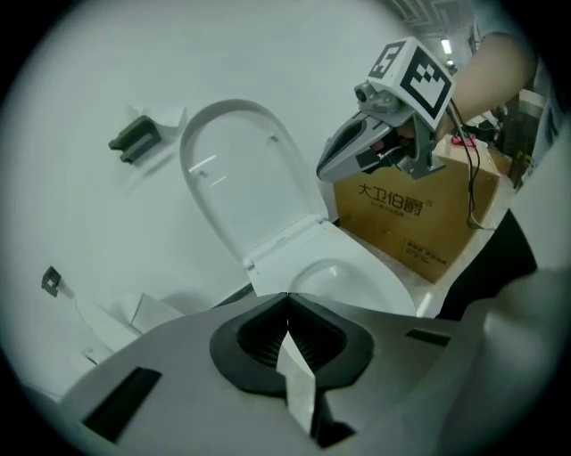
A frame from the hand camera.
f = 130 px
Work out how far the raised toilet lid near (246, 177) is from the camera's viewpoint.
The raised toilet lid near (246, 177) is at a depth of 410 mm.

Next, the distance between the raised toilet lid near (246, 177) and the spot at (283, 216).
The spot at (283, 216) lies at a distance from the raised toilet lid near (246, 177) of about 192 mm.

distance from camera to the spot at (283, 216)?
Seen from the camera, the spot at (283, 216) lies at a depth of 506 mm.

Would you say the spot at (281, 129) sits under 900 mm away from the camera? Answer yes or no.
Yes

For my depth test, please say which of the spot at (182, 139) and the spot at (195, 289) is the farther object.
Of the two, the spot at (182, 139) and the spot at (195, 289), the farther is the spot at (195, 289).

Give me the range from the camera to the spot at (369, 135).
The distance between the camera and the spot at (369, 135) comes out to 106 mm.

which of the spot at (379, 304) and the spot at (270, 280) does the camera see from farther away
Of the spot at (379, 304) and the spot at (270, 280), the one with the larger depth is the spot at (270, 280).

